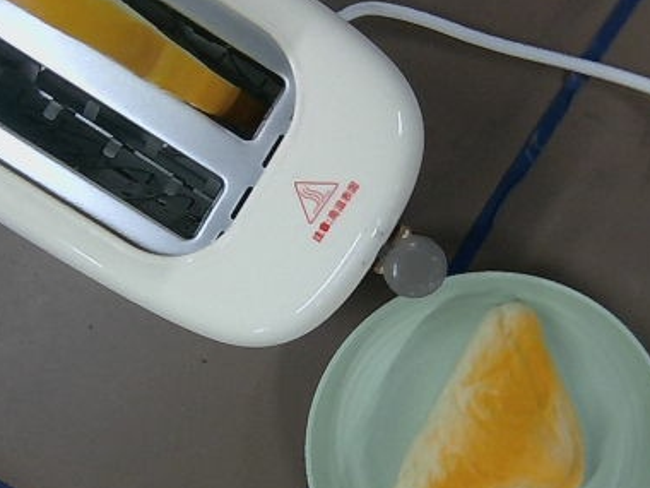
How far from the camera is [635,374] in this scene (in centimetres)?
42.8

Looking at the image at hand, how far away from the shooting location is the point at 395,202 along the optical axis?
0.289m

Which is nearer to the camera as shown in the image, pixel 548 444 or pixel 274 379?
pixel 548 444

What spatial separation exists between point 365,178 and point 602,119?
0.695 ft

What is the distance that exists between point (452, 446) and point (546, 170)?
16.0 centimetres

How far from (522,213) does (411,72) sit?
99mm

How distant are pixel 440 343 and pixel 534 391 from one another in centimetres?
5.9

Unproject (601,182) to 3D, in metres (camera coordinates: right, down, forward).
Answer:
(0.153, -0.034, 0.439)

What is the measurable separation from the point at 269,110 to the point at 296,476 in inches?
9.67

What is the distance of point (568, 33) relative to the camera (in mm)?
435

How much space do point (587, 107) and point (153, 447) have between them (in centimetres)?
31.3

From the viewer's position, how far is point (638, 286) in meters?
0.442

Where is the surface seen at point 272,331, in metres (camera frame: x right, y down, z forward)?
(-0.019, 0.032, 0.292)

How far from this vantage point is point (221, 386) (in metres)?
0.454

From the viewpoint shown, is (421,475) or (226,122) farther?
(421,475)

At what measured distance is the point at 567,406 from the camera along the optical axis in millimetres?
416

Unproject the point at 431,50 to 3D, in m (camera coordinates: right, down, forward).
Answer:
(0.059, -0.106, 0.438)

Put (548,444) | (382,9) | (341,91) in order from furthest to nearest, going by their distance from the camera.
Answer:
(382,9) > (548,444) > (341,91)

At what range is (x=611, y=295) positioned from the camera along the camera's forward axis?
0.443m

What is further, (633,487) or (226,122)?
(633,487)

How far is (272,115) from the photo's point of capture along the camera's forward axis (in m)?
0.289

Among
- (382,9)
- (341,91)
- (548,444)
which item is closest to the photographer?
(341,91)

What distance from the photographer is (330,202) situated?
0.930ft
